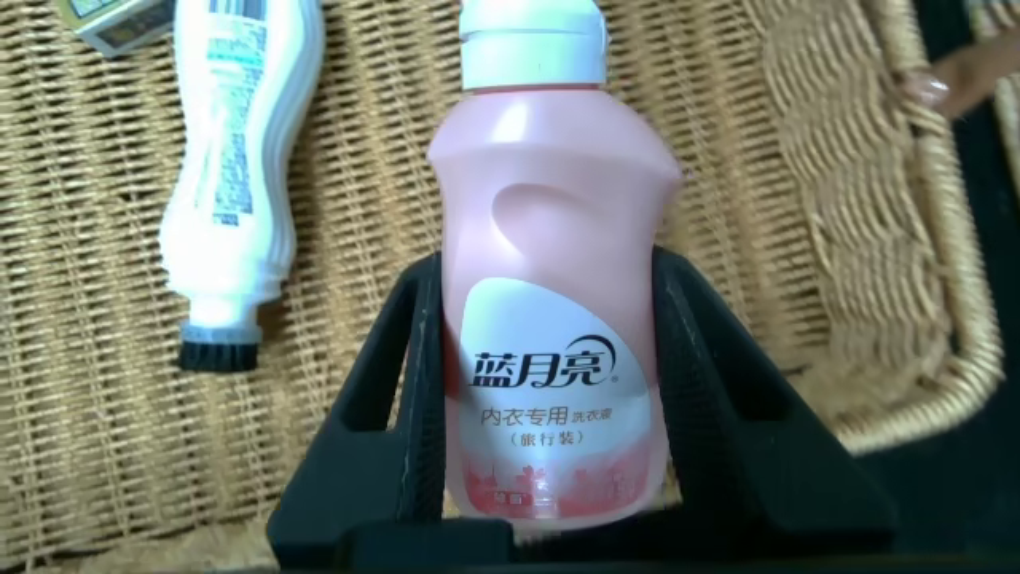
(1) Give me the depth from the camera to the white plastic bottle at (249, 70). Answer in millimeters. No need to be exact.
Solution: 178 mm
